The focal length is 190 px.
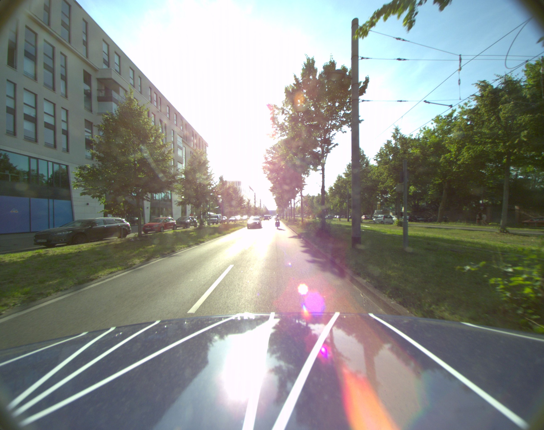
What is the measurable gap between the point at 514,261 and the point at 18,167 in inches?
2270

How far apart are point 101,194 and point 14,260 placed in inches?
167

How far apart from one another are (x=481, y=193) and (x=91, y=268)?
173 ft

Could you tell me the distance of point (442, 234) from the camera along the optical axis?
14698 millimetres

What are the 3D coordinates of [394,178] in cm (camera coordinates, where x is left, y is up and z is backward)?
(-1338, 421, -2098)

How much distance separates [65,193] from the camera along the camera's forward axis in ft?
65.6

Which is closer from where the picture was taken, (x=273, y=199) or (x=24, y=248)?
(x=24, y=248)

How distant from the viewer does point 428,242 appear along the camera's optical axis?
10.2m

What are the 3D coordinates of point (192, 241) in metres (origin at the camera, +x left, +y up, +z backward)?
(5.16, -1.58, -12.19)

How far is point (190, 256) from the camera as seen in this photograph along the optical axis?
8.40 metres

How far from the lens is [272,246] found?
1027 cm

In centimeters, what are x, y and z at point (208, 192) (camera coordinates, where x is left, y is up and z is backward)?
(771, 296, -2265)

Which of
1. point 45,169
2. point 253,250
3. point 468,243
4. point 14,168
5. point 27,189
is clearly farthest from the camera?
point 14,168

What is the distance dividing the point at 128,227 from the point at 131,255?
24.2 feet

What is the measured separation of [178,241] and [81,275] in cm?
736

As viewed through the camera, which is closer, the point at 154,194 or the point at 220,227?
the point at 154,194

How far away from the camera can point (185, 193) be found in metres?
19.3

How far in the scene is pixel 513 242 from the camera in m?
10.3

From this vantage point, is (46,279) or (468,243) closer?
(46,279)

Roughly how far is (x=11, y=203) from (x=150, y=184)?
1520 centimetres

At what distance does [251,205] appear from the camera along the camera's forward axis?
2389 inches

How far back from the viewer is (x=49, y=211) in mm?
18557

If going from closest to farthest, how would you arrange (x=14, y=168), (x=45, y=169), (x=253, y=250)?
(x=253, y=250)
(x=45, y=169)
(x=14, y=168)
